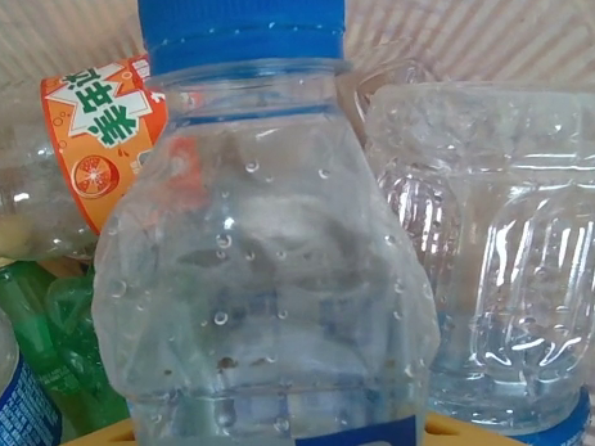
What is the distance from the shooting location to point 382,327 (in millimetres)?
61

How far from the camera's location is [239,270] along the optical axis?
0.060m

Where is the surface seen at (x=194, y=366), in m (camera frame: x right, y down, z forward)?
(-0.012, 0.017, 0.059)

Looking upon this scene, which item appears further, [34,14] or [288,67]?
[34,14]

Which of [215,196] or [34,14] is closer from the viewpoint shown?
[215,196]

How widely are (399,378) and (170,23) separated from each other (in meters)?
0.056

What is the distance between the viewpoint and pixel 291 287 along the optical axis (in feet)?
0.198

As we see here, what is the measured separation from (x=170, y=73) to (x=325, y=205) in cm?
2.9

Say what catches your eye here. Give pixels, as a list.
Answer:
- orange-label bottle (64, 154)
- crumpled clear bottle (506, 252)

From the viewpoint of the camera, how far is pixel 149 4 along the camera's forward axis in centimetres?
7.3

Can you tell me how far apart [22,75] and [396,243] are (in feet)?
0.745

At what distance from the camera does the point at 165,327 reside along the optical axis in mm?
61

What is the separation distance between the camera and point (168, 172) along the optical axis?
6.8cm

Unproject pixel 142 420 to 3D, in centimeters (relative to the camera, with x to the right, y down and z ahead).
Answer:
(-1.9, 2.5, 6.1)

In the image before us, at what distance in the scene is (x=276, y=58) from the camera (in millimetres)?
68

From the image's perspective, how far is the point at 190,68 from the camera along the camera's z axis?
0.068 meters

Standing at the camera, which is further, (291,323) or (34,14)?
(34,14)

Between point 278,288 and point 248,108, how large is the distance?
2.6 centimetres
